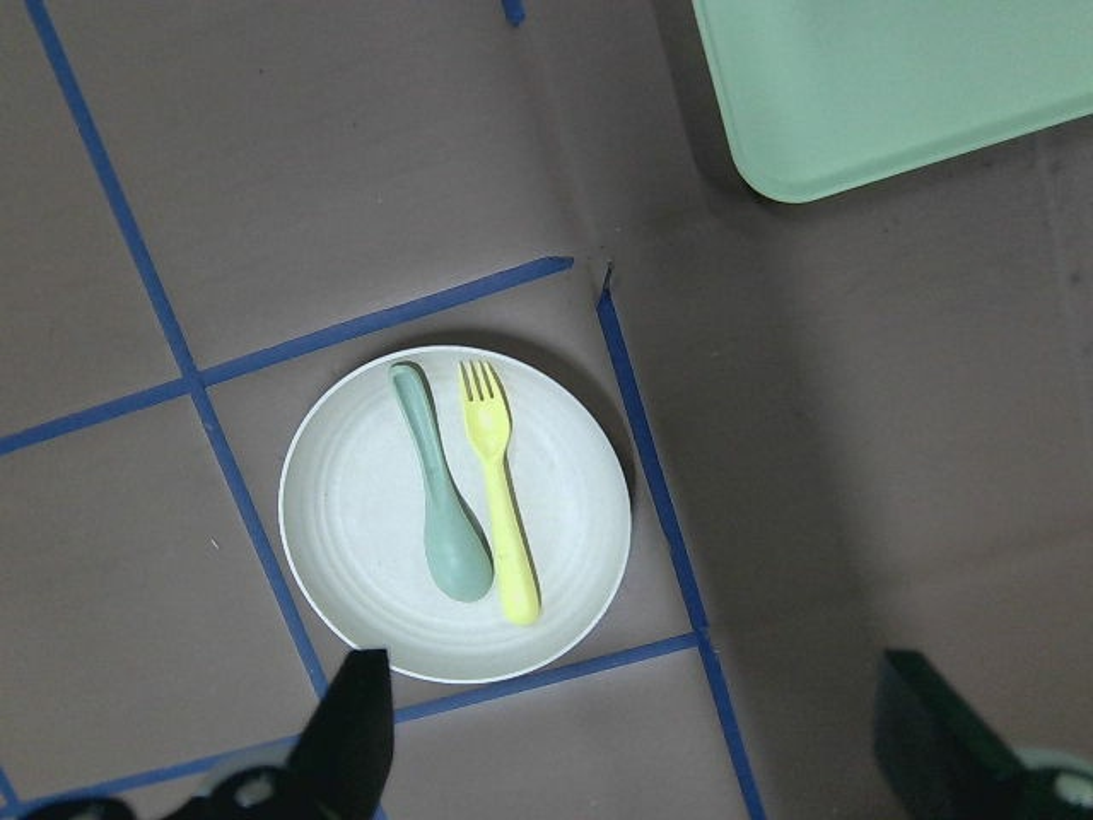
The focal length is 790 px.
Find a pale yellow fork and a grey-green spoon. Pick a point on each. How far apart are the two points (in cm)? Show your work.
Pale yellow fork: at (487, 419), depth ≈ 45.1 cm
Grey-green spoon: at (456, 554), depth ≈ 46.8 cm
Gap in the image plane ≈ 8.2 cm
Depth gap = 46.8 − 45.1 = 1.7 cm
Total distance = √(gap in the image plane² + depth gap²) = √(8.2² + 1.7²) = 8.4 cm
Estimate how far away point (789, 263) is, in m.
0.43
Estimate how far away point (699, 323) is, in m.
0.44
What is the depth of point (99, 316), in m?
0.46
